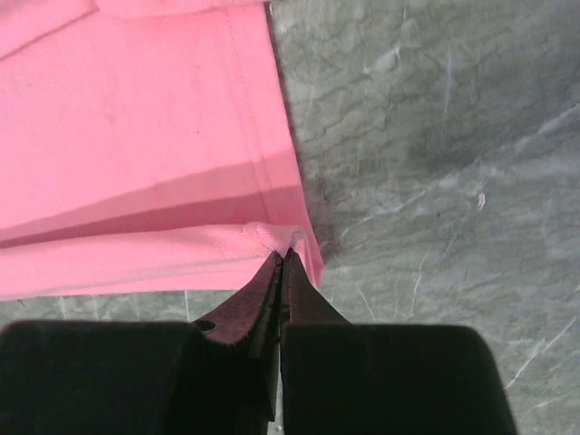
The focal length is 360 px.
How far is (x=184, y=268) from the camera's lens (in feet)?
0.72

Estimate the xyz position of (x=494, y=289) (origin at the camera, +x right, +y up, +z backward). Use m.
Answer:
(0.114, -0.043, -0.204)

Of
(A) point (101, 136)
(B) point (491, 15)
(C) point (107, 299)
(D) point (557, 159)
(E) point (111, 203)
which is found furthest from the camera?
(C) point (107, 299)

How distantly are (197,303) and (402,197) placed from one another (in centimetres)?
15.8

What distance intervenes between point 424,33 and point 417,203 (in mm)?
79

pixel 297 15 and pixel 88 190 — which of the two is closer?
pixel 297 15

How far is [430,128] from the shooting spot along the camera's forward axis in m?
0.16

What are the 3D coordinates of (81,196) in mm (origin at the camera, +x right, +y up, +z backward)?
(-131, 12, -214)

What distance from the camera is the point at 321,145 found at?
0.580ft

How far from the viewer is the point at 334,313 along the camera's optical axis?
0.08m

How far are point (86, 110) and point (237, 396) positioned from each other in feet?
0.60

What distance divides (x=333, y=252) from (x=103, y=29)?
0.530 ft

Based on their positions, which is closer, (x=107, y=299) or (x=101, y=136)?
(x=101, y=136)

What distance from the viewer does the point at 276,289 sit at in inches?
4.03

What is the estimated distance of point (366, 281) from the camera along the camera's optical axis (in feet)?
0.71

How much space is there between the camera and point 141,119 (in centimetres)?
18.3

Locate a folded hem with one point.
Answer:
(263,237)

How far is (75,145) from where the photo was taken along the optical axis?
0.20 meters
